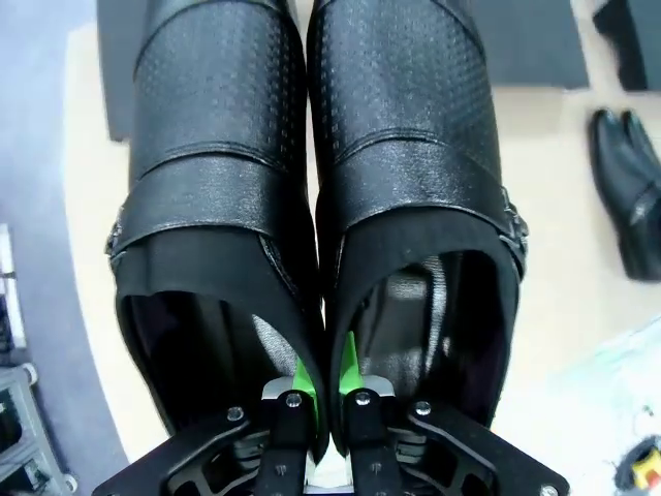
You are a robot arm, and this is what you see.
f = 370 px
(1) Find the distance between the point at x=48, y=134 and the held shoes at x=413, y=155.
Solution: 166.1 cm.
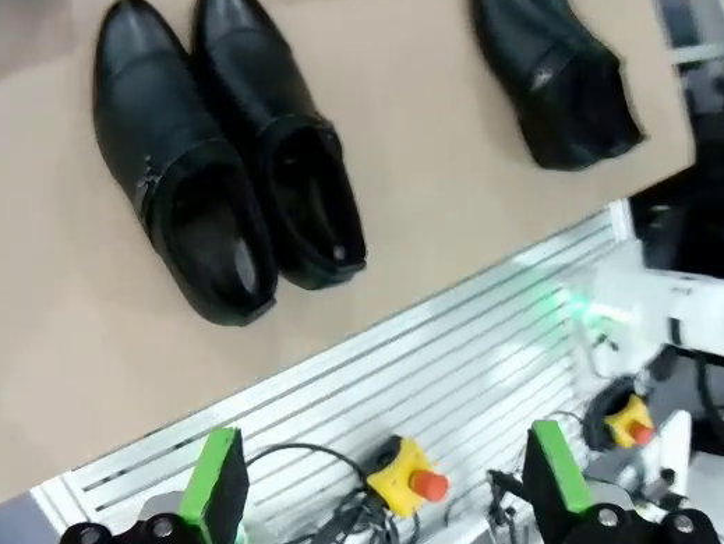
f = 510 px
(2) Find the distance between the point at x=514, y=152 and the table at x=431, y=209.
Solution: 13.7 cm.
